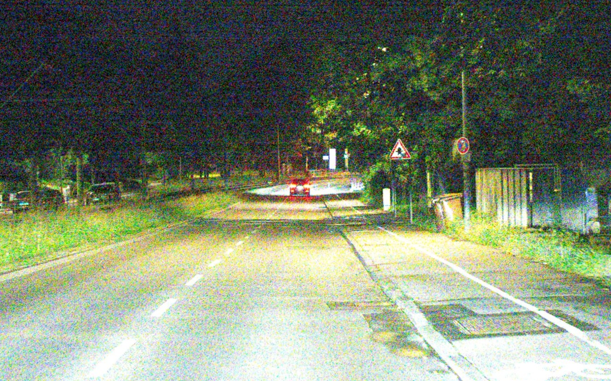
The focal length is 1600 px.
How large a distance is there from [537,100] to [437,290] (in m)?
34.2

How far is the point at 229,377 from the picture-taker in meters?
12.9

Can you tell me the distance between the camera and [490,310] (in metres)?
18.1

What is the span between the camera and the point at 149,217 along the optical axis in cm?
5248

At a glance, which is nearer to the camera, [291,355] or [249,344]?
[291,355]

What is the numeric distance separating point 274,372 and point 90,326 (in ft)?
14.4

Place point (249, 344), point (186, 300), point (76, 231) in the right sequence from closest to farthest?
point (249, 344) < point (186, 300) < point (76, 231)

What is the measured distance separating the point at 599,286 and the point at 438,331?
5.57m

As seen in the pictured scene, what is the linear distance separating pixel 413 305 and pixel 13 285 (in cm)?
638

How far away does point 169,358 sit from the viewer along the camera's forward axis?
14222mm

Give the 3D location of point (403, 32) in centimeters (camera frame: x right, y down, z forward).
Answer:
(322, -513, 5268)

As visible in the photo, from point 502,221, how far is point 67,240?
10.5 metres

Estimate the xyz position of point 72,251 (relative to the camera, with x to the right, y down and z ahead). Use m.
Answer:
(-4.82, 1.26, 33.07)

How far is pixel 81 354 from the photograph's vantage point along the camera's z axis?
14455 millimetres

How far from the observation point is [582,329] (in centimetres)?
1576

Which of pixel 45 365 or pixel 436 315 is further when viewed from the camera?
pixel 436 315

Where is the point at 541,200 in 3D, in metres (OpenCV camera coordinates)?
(5.32, 0.22, 36.30)

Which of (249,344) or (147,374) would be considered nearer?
(147,374)

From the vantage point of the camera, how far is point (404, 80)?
179ft

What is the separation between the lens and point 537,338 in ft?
50.0

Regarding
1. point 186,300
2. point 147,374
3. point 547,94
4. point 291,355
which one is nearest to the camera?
point 147,374

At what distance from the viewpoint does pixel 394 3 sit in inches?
2076

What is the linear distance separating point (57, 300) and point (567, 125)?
104 ft
